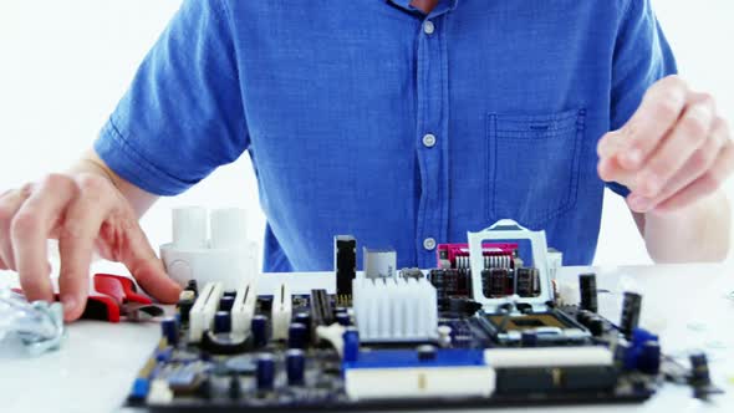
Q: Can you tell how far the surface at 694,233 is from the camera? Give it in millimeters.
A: 1127 mm
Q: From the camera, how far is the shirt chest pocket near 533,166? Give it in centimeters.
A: 117.4 cm
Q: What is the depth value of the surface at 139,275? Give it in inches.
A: 37.2 in
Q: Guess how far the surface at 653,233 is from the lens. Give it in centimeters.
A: 116.2 cm
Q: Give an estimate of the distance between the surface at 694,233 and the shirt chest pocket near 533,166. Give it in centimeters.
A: 16.6 cm
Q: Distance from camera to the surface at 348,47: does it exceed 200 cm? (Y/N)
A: N
